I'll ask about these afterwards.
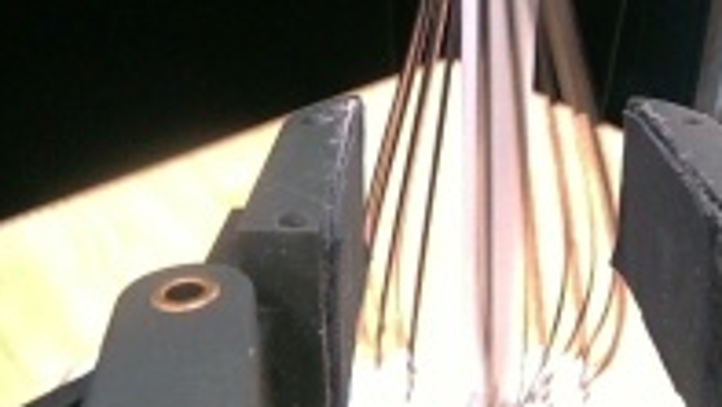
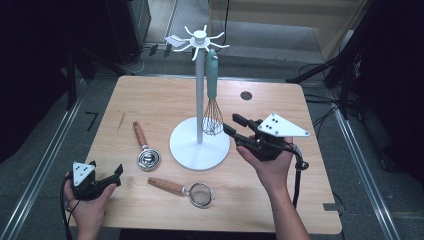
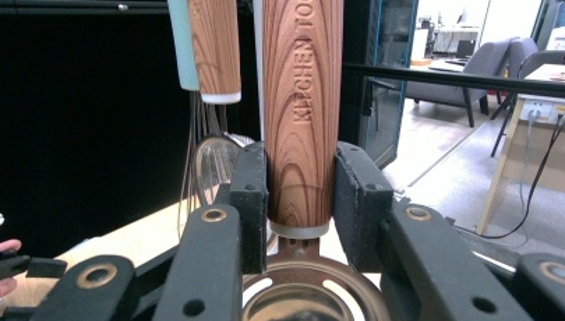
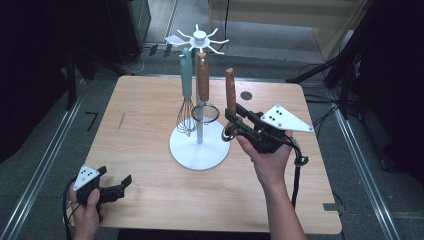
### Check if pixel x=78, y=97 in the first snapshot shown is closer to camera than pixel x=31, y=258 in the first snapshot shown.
No.

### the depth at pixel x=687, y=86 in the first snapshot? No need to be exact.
154 centimetres.

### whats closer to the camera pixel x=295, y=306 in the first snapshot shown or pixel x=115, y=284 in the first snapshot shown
Pixel x=295, y=306 in the first snapshot shown.

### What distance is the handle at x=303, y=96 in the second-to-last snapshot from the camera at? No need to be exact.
9 centimetres.

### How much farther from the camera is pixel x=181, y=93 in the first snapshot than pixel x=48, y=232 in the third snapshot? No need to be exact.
27 centimetres.

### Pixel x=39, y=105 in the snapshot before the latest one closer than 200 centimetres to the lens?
Yes.

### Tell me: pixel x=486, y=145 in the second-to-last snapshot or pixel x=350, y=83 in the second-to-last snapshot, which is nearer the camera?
Pixel x=350, y=83 in the second-to-last snapshot.

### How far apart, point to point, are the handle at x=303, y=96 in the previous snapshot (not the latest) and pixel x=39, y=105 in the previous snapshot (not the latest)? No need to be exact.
109 centimetres.

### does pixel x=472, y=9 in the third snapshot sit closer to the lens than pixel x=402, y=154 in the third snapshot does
No.

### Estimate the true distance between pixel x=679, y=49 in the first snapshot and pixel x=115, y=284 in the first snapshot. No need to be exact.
133 centimetres.

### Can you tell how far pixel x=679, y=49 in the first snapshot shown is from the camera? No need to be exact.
151 centimetres.

